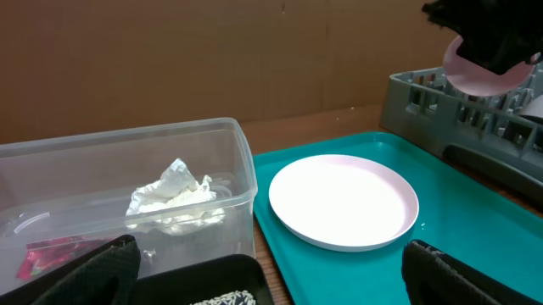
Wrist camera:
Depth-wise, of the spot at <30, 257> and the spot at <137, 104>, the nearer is the spot at <30, 257>.
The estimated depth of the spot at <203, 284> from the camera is twenty-four centimetres.
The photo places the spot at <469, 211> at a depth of thirty-four centimetres.
